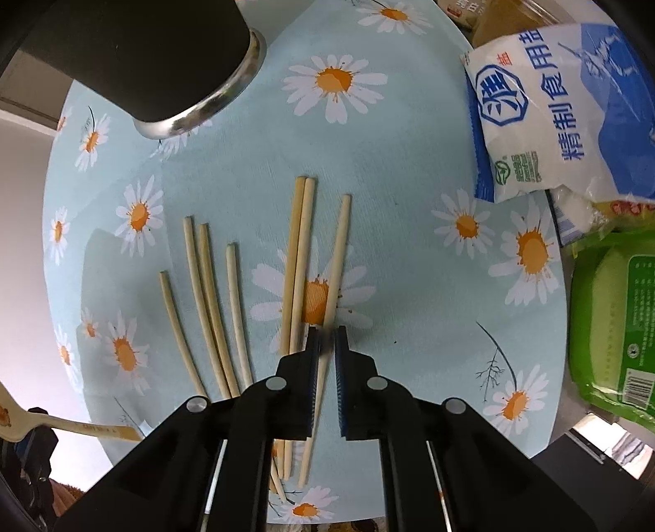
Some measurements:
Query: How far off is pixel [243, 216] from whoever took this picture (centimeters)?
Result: Approximately 13.0 cm.
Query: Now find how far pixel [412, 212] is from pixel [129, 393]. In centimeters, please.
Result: Approximately 24.3 cm.
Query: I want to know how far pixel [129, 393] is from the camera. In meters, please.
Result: Approximately 0.139 m.
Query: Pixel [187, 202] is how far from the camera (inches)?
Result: Approximately 5.2 in.
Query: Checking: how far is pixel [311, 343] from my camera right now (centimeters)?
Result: Approximately 10.5 cm.
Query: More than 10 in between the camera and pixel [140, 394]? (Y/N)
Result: N.
